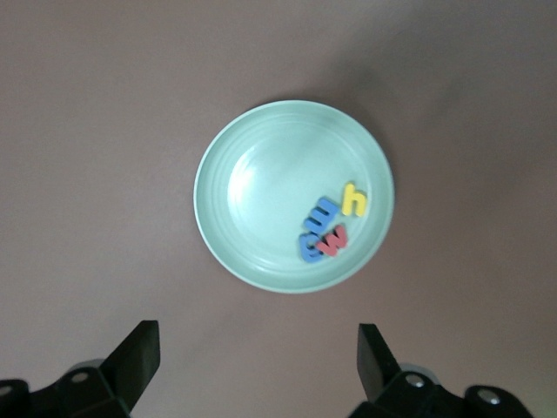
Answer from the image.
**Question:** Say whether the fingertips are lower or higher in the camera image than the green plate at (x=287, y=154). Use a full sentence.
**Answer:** In the camera image, the fingertips appear lower than the green plate at (x=287, y=154).

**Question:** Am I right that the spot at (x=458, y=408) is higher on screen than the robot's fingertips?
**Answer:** No.

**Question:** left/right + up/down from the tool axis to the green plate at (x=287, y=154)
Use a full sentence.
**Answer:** Before approaching the green plate at (x=287, y=154), the arm must first move 17 millimetres to the right and 106 millimetres up.

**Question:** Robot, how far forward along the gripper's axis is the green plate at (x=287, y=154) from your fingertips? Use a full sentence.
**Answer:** Moving straight along its axis, the tool tip reaches the level of the green plate at (x=287, y=154) after 194 millimetres.

